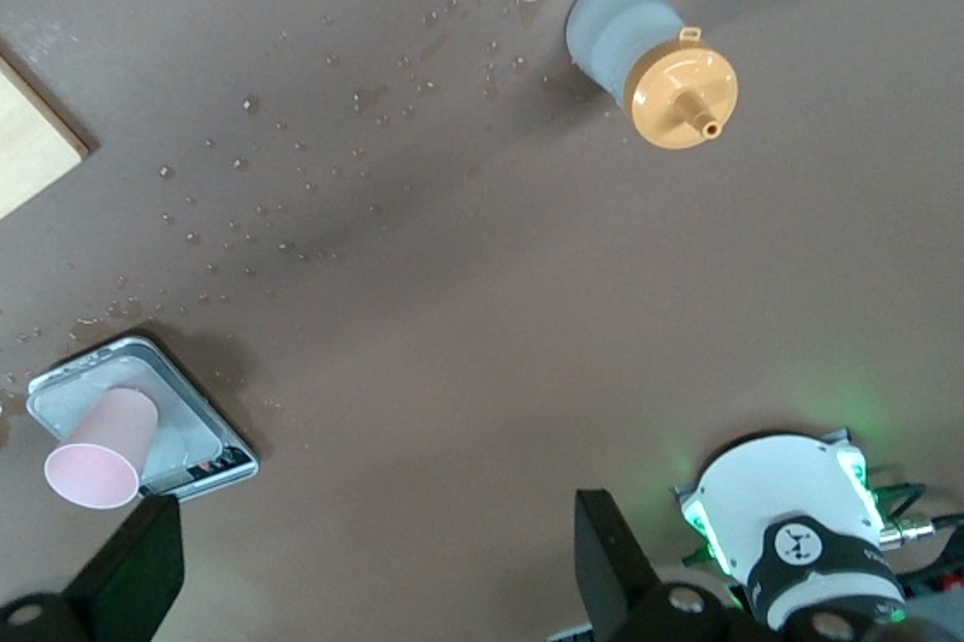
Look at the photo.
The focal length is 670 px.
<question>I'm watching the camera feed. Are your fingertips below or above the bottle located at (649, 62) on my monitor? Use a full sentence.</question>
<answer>In the 2D image, the fingertips are below the bottle located at (649, 62).</answer>
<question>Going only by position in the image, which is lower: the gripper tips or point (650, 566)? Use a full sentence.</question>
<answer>In the image, point (650, 566) appears lower than the gripper tips.</answer>
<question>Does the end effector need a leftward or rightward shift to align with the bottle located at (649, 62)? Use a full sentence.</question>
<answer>In this image, the bottle located at (649, 62) sits on the gripper's right.</answer>
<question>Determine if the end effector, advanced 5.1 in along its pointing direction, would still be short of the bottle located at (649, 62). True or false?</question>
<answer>True</answer>
